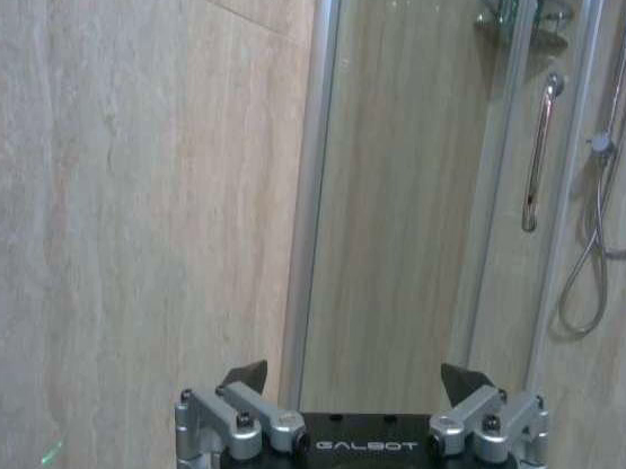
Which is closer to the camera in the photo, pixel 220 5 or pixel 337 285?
pixel 220 5

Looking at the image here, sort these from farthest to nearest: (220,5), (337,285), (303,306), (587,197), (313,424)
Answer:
(587,197) → (303,306) → (337,285) → (220,5) → (313,424)

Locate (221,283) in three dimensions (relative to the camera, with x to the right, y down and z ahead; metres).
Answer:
(-0.181, 0.074, 0.754)

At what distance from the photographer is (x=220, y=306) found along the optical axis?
75.9cm

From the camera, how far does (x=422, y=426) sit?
0.15 m

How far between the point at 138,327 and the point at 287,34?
0.50 m

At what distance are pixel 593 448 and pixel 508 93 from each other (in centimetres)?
99.2

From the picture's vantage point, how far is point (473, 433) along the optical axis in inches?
5.54

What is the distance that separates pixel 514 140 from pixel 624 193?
75.5 cm

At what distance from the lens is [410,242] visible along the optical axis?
1.984 ft

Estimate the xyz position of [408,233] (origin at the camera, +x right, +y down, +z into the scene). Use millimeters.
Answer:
(160, 0, 606)

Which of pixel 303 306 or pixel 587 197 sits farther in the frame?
pixel 587 197

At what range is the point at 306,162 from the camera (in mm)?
797

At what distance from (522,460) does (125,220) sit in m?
0.62

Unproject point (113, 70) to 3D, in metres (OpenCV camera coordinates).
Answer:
(-0.298, -0.184, 0.581)

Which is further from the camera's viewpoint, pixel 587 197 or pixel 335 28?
pixel 587 197

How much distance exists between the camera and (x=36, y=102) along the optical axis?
1.737ft

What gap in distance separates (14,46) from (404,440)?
60.5 centimetres

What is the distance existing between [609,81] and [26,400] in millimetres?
1431

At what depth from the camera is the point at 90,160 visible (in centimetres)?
57.8

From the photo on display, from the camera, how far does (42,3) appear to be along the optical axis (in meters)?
0.52

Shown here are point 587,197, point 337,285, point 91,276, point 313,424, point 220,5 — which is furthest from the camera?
point 587,197

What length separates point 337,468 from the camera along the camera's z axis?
0.421 ft
